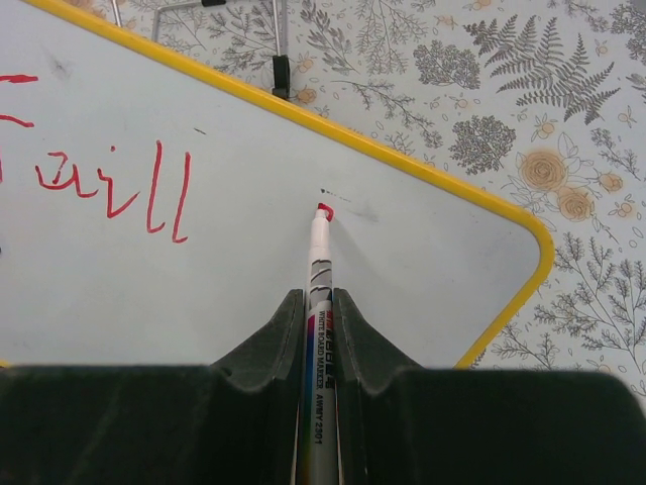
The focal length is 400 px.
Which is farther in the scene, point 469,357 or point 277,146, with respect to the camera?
point 469,357

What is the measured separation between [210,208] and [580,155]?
0.337m

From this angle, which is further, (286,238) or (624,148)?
(624,148)

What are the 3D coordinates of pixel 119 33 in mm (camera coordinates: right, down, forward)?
(-88, -92, 170)

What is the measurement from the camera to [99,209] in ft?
0.708

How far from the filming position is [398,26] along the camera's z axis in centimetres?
41.2

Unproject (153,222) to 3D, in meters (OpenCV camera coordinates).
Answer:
(-0.092, -0.013, 0.213)

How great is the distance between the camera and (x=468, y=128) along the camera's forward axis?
14.82 inches

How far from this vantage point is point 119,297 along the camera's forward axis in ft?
0.802

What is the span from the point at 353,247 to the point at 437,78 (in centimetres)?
27.7

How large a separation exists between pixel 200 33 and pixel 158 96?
31.9 centimetres

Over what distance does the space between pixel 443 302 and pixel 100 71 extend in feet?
0.643

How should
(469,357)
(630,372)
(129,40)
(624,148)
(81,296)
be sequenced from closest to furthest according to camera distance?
(129,40), (469,357), (81,296), (630,372), (624,148)

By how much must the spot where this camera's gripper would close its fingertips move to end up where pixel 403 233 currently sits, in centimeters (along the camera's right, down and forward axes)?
(3.9, -2.5, 3.8)

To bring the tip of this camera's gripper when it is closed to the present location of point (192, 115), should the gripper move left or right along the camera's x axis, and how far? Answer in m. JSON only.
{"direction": "left", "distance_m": 0.059}

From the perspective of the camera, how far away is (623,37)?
1.243 feet

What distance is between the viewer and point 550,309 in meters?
0.331

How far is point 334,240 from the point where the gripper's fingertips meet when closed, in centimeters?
5.3

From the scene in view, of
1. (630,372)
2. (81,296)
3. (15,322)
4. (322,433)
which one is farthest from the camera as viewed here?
(630,372)

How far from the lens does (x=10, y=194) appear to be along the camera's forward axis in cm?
22.2

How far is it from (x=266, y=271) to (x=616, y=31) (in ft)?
1.378

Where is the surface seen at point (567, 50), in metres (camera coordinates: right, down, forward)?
(0.239, -0.192, 0.383)

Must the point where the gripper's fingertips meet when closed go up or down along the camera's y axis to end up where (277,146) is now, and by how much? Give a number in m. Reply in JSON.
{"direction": "up", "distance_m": 0.065}

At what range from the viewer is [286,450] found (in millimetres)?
76

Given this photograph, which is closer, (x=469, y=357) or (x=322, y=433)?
(x=322, y=433)

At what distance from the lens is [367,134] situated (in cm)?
38.8

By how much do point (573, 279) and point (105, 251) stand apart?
35.7cm
